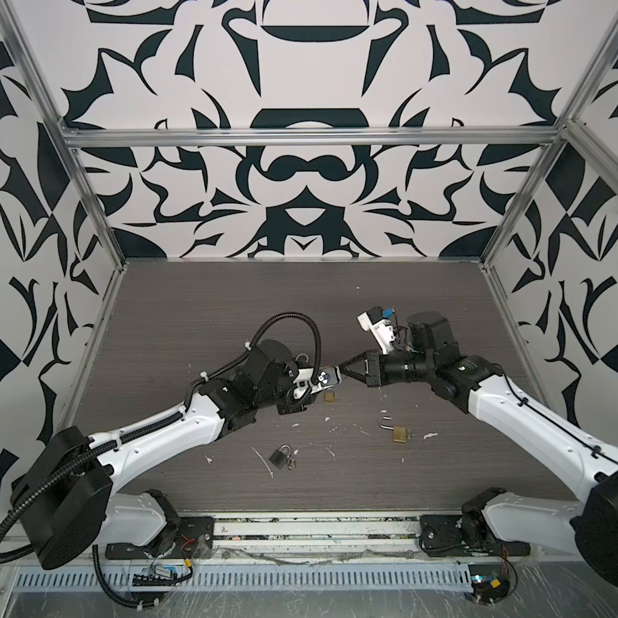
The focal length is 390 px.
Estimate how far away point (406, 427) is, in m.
0.90
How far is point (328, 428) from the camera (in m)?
0.90
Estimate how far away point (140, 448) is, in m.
0.47
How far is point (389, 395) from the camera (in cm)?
95.4
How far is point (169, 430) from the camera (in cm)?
51.0
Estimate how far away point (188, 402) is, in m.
0.56
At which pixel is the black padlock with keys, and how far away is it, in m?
(282, 458), 0.850 m
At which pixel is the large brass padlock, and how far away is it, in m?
(399, 433), 0.882 m
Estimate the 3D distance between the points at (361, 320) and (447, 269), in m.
0.64
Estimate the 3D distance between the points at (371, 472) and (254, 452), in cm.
25.7
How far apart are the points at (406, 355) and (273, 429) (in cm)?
37.5
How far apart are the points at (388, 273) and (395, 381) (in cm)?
60.4
